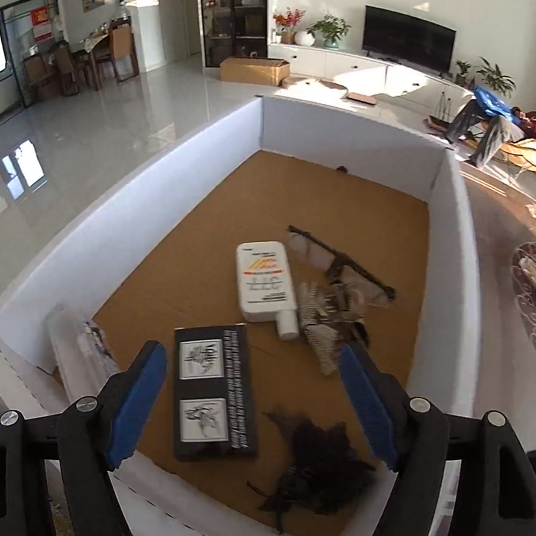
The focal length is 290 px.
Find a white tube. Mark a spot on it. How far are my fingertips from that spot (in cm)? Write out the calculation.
Where the fingertips would meet: pixel (249, 345), depth ~ 13.1 cm
White tube: pixel (265, 282), depth ~ 25.8 cm
Forward = object depth - fingertip depth = 25.8 - 13.1 = 12.7 cm
Right of the fingertips ~ 1.4 cm
Down from the fingertips ~ -2.3 cm
Straight-line distance = sqrt(forward**2 + right**2 + down**2) = sqrt(12.7**2 + 1.4**2 + (-2.3)**2) = 13.0 cm
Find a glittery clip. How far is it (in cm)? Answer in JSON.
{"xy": [322, 320], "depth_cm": 23.5}
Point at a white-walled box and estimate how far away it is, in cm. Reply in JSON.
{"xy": [115, 226], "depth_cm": 25.0}
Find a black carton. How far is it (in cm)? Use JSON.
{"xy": [215, 399], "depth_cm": 18.3}
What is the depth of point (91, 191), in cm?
143.5
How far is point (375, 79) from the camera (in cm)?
209.5
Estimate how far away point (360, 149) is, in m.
0.37
